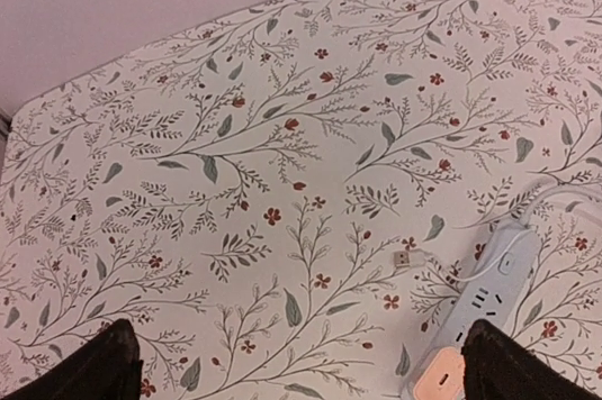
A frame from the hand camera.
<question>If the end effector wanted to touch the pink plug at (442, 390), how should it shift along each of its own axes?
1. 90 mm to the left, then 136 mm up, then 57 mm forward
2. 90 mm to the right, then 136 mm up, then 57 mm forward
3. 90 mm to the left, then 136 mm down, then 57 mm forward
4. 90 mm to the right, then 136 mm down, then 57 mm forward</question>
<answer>4.</answer>
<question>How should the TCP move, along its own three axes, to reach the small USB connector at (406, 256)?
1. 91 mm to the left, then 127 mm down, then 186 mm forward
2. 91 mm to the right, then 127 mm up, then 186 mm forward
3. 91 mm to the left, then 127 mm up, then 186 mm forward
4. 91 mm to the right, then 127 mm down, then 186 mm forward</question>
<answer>4.</answer>
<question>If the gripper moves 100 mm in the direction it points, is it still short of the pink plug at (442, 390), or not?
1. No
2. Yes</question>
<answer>1.</answer>
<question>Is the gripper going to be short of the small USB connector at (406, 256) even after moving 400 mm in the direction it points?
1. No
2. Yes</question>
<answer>1.</answer>
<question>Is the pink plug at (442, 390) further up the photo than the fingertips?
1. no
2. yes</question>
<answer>1.</answer>
